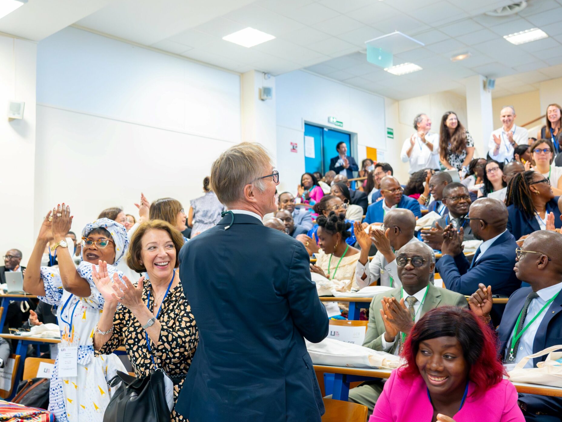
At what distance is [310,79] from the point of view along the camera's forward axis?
494 inches

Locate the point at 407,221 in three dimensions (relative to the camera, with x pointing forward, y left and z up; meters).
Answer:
(4.18, -0.89, -0.07)

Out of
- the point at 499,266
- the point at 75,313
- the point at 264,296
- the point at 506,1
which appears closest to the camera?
the point at 264,296

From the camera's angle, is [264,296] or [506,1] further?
[506,1]

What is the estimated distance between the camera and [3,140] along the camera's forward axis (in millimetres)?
7687

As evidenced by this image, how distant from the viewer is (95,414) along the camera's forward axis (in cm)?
266

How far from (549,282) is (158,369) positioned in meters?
1.77

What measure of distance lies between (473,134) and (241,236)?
12.3 meters

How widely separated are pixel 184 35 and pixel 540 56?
23.9 feet

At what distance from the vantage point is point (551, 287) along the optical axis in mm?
2686

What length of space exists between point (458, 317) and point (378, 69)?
10.9 meters

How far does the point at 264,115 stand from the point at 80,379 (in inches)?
352

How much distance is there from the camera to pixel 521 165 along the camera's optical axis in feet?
20.8

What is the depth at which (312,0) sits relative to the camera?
8368 millimetres

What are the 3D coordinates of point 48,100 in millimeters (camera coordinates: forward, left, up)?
(8381, 3415, 1615)

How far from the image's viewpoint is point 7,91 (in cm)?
779

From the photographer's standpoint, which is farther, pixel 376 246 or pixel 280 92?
pixel 280 92

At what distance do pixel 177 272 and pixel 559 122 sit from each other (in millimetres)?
7399

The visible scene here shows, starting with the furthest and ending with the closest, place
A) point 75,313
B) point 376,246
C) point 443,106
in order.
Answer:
point 443,106, point 376,246, point 75,313

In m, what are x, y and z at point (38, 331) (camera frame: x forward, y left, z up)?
(4.35, 1.85, -0.92)

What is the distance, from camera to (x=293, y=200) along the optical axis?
8.12m

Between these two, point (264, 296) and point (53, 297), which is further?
point (53, 297)

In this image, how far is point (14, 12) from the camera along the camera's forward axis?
718cm
